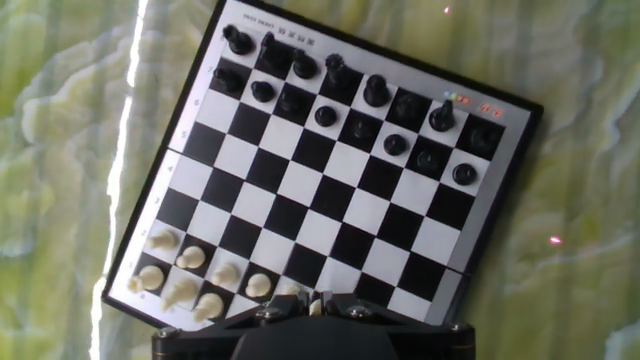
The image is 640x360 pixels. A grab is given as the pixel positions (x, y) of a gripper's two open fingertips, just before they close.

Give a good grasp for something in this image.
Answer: [[413, 127], [467, 112]]

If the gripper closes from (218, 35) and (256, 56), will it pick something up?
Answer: Yes

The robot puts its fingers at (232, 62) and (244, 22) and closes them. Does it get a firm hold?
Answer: Yes

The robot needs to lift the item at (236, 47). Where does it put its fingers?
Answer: [[218, 31], [260, 52]]

